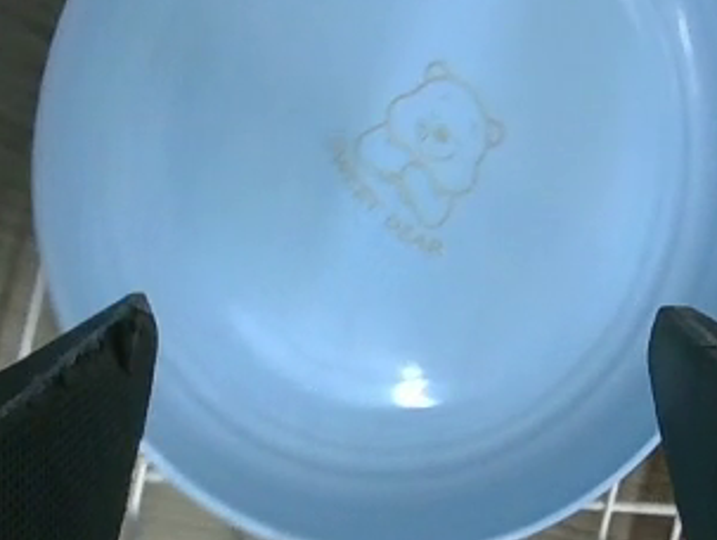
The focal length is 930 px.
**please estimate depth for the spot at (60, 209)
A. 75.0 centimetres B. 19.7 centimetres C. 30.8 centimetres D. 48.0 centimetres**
B. 19.7 centimetres

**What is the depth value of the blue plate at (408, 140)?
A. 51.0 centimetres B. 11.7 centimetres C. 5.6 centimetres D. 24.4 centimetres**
D. 24.4 centimetres

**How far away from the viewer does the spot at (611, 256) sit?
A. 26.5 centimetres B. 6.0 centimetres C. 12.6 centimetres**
A. 26.5 centimetres

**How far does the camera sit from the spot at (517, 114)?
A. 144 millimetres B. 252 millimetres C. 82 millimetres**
B. 252 millimetres

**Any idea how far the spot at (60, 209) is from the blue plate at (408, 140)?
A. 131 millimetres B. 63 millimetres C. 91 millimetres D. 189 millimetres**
C. 91 millimetres

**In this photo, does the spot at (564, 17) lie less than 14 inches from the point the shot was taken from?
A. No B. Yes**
B. Yes

